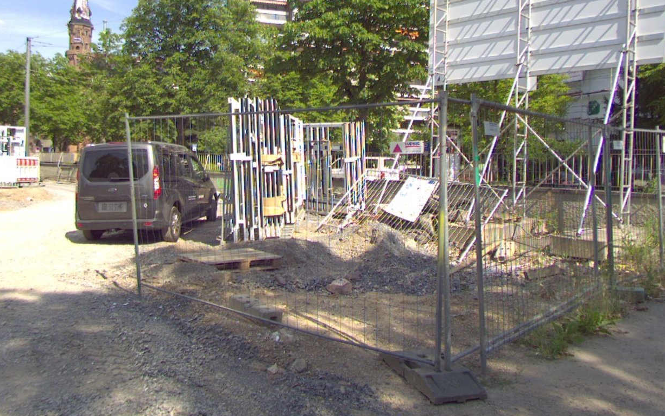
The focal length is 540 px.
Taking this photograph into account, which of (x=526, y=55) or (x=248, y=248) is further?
(x=526, y=55)

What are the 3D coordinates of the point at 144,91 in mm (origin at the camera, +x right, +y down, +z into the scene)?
(-9565, -5695, 26071)

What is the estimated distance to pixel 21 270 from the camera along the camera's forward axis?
6.92m

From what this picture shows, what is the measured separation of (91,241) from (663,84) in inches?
1282

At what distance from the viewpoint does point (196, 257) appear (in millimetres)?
6746

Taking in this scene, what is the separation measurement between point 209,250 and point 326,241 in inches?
74.8

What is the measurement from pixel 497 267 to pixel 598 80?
41810 mm

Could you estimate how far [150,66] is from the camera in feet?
93.0

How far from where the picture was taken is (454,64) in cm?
1357

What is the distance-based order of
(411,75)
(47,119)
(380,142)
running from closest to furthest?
(411,75)
(47,119)
(380,142)

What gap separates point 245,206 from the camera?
8735 millimetres

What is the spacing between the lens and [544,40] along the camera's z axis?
12175 millimetres

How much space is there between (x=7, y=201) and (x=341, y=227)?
1121 cm

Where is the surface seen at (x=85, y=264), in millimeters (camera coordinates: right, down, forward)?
(-3526, 785, 7313)

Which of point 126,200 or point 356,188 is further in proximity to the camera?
point 356,188

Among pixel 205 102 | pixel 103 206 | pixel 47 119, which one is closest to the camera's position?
pixel 103 206

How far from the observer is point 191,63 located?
27424 millimetres

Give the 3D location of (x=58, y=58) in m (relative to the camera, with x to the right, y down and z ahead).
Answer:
(-23.32, -12.29, 42.50)

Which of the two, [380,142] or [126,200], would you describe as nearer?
[126,200]

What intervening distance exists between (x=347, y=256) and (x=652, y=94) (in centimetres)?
2998

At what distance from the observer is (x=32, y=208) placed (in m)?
15.4

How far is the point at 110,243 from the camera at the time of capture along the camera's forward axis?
9268 millimetres

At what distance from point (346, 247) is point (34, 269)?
4.65 meters
